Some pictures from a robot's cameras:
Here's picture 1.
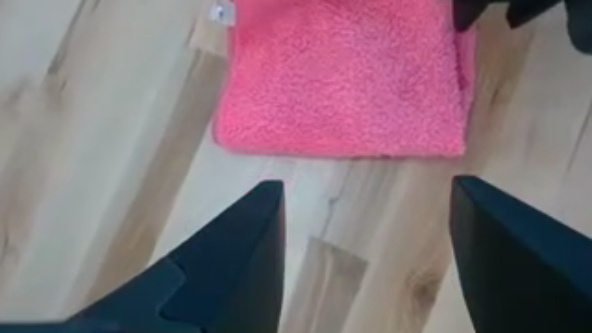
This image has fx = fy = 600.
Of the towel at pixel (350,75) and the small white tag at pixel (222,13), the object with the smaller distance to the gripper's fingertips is the towel.
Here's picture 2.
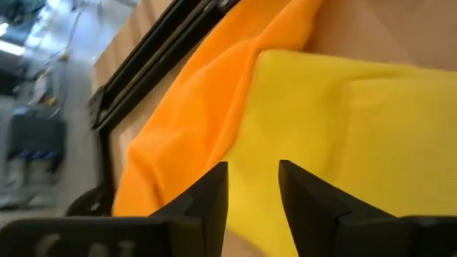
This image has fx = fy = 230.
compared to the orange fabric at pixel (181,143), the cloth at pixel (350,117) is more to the right in this shot.
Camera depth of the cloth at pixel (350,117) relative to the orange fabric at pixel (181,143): closer.
